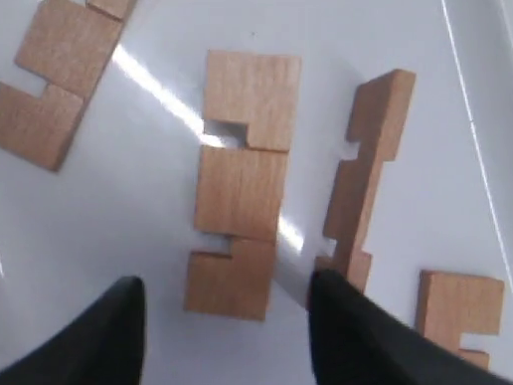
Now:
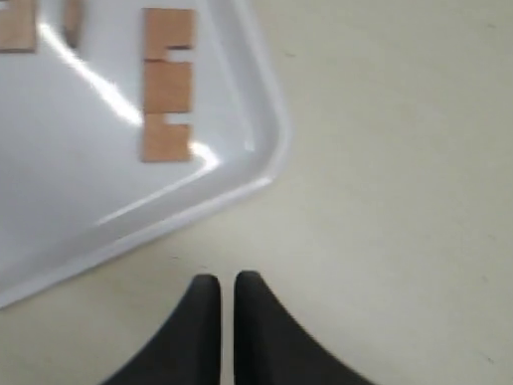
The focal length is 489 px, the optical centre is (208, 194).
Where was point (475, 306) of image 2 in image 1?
out of view
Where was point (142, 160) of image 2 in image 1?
out of view
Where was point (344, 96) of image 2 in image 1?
out of view
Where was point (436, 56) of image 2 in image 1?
out of view
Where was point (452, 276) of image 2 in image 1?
out of view
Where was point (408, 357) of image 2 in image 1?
out of view
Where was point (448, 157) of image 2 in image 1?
out of view
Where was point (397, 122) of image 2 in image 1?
out of view
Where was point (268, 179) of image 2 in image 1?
out of view
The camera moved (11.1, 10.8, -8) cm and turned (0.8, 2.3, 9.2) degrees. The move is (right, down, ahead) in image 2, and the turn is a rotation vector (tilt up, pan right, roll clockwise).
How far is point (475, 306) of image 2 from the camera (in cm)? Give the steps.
Same point in image 1: out of view, so can't triangulate
Estimated depth ≈ 27.1 cm
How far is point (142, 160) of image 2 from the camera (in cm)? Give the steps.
Same point in image 1: out of view, so can't triangulate
Estimated depth ≈ 25.0 cm
